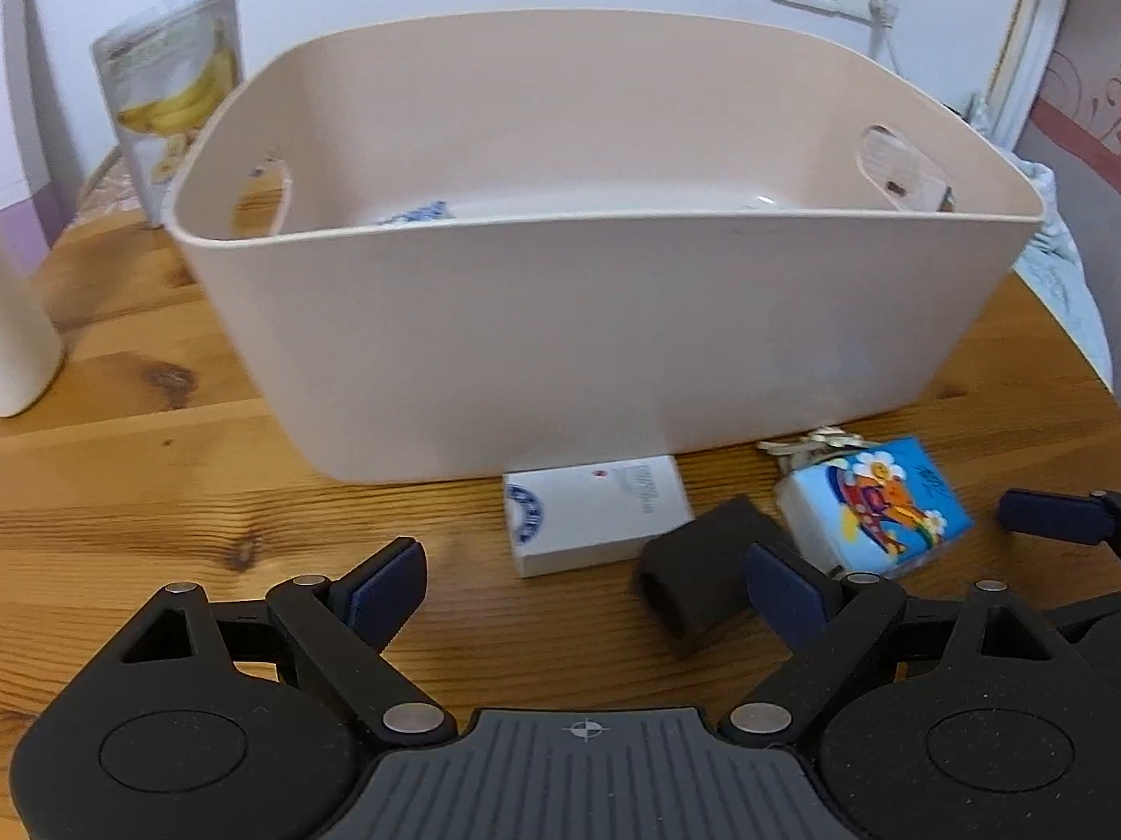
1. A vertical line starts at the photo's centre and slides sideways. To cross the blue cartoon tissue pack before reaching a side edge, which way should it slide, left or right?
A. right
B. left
A.
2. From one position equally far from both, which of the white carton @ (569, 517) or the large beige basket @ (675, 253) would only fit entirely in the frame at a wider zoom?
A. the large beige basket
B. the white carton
A.
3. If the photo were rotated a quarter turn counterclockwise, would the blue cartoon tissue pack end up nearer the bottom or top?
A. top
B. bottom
A.
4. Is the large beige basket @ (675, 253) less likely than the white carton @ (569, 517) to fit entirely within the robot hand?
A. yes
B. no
A.
